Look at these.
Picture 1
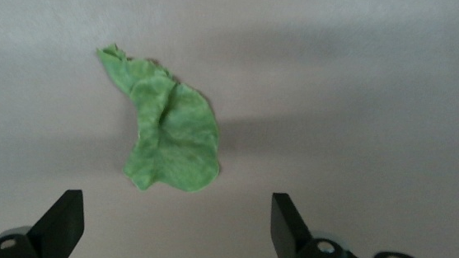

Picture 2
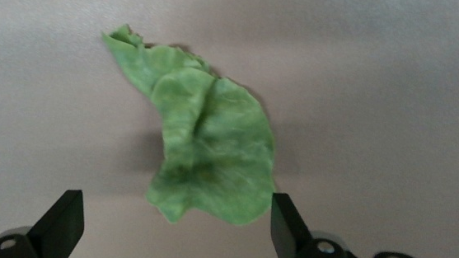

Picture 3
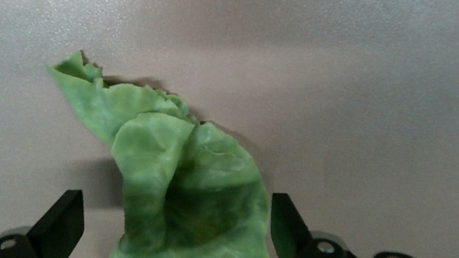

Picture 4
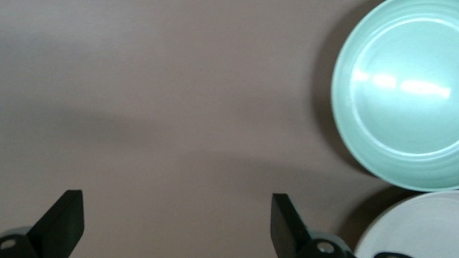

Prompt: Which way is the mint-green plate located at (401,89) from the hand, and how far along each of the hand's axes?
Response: Right by 21.7 cm, up by 4.6 cm and forward by 16.3 cm.

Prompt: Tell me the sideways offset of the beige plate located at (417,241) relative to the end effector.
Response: Right by 24.1 cm.

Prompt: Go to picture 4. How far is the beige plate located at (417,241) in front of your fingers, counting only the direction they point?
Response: 15.9 cm.

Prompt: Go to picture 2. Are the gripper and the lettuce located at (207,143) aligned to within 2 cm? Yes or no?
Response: No.

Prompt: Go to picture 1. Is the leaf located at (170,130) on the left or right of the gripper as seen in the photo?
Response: Left.

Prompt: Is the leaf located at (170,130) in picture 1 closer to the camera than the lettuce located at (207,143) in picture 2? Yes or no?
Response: No.

